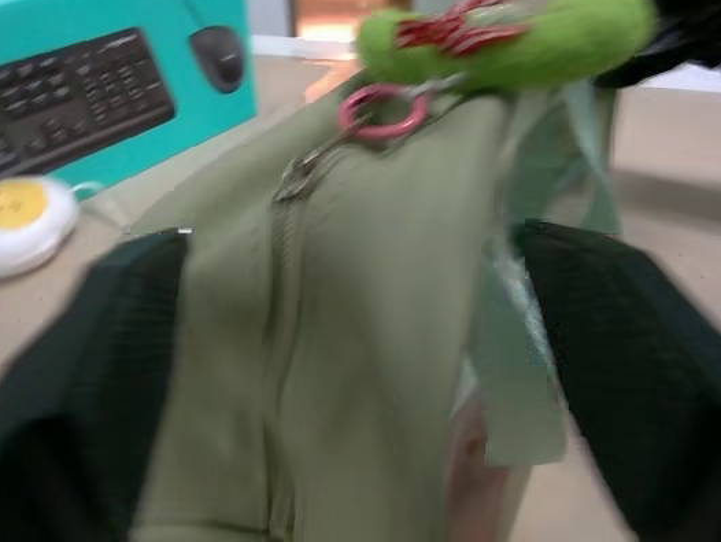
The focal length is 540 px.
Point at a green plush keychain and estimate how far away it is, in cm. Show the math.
Position in the image: (596, 24)
Edge pixels: (366, 68), (650, 1)
Size in the image = sqrt((650 - 366)^2 + (68 - 1)^2) = 292 px
Real size ≈ 7.2 cm
Distance from the camera = focal length * real size / size in the image = 540 * 7.2 / 292 = 13.3 cm
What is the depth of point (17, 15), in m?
0.355
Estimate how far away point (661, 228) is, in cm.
34.8
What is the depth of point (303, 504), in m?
0.110
